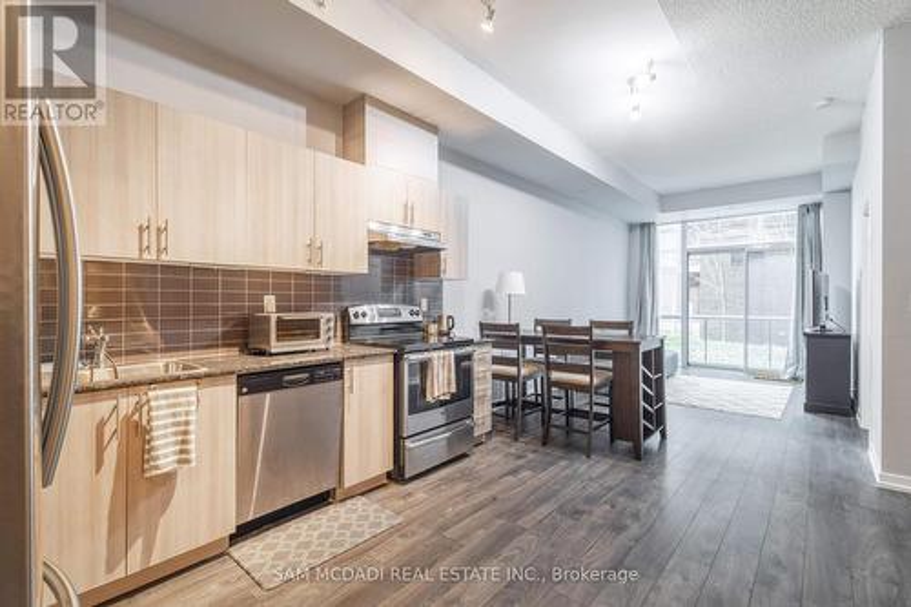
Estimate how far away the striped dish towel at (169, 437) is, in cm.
187.9
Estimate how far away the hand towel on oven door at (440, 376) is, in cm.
312.9
